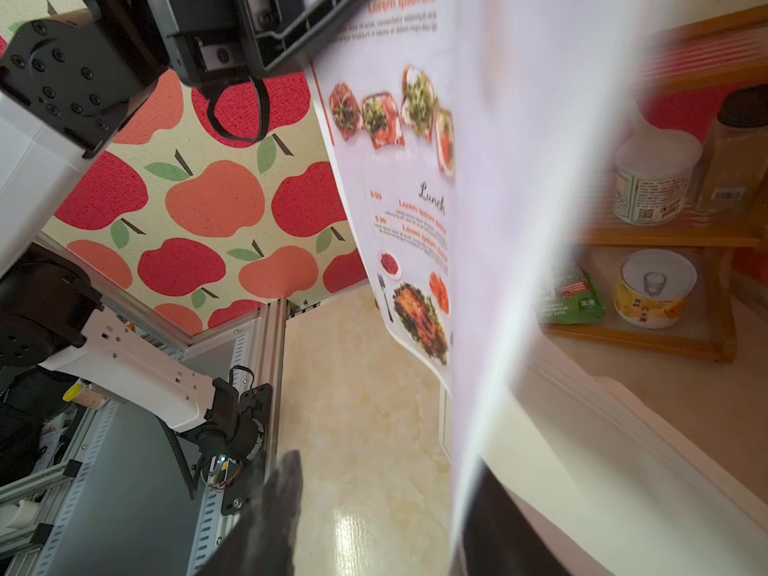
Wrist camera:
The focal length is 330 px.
1. How is the spice bottle positioned relative to the gripper's fingertips? Answer with x, y, z in centimeters, where the camera axes are x forward, y left, z up.
(19.4, -32.7, 17.4)
2. Estimate the white-lidded jar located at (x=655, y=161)'s position minus the fingertip point, component-wise along the camera axes x forward, y left, z up, in centimeters.
(23.7, -28.3, 16.5)
